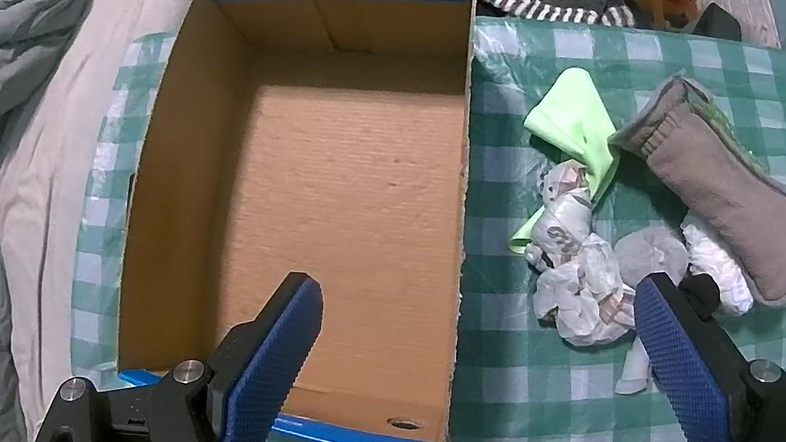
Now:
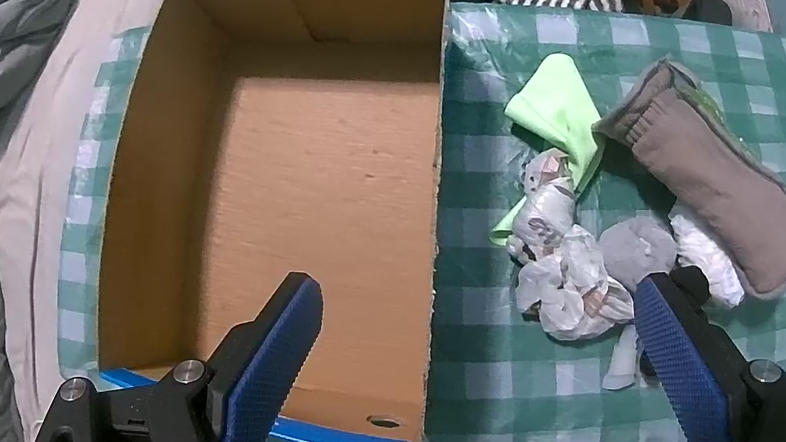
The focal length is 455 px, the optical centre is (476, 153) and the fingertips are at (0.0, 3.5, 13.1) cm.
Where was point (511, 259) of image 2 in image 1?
[528, 267]
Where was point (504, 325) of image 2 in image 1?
[521, 331]
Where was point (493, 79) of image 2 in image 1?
[512, 92]
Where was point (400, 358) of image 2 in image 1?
[421, 361]
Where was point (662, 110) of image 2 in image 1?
[676, 124]
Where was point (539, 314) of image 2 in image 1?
[556, 320]
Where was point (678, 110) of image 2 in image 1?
[692, 123]
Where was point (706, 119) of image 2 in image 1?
[717, 132]
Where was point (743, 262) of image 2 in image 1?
[752, 270]
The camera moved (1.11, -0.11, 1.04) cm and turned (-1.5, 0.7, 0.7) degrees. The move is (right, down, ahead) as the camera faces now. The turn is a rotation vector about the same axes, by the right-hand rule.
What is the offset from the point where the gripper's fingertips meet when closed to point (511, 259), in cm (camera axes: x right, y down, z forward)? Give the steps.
Match in image 1: (528, 267)
Lens distortion: too large to triangulate
Estimated depth: about 33.5 cm
Right of the camera: about 2.6 cm
Down from the camera: about 8.0 cm
From the fingertips = (right, down, depth) - fingertips = (2.6, 8.0, 33.5) - (0.0, 3.5, 13.1) = (2.6, 4.5, 20.4) cm
Is that point where the fingertips would close? no
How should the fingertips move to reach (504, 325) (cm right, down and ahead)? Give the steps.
Match in image 1: (521, 331)
Lens distortion: too large to triangulate
Estimated depth: about 32.3 cm
Right of the camera: about 2.1 cm
Down from the camera: about 12.9 cm
From the fingertips = (right, down, depth) - fingertips = (2.1, 12.9, 32.3) - (0.0, 3.5, 13.1) = (2.1, 9.4, 19.2) cm
Is that point where the fingertips would close? no
